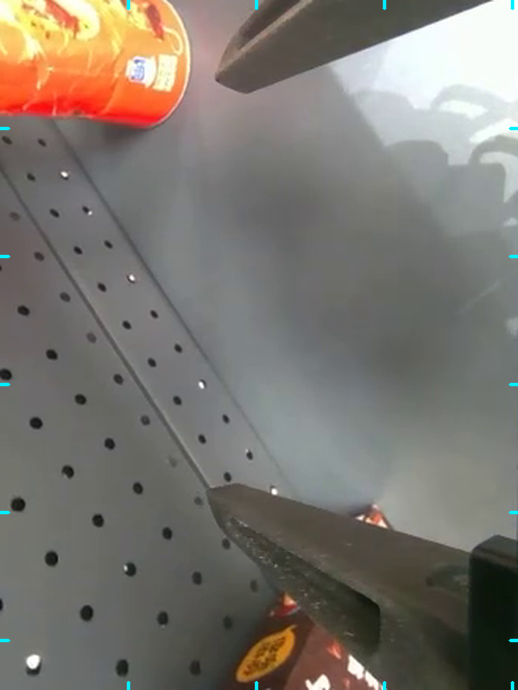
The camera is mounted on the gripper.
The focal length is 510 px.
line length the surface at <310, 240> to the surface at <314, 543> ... 18.9 cm
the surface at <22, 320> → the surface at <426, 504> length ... 22.1 cm
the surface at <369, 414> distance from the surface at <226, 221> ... 12.9 cm
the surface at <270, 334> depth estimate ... 28.7 cm
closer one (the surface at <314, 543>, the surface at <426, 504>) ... the surface at <314, 543>
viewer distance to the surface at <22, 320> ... 23.9 cm
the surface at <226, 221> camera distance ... 28.1 cm
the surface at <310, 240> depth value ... 26.1 cm
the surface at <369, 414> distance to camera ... 27.1 cm
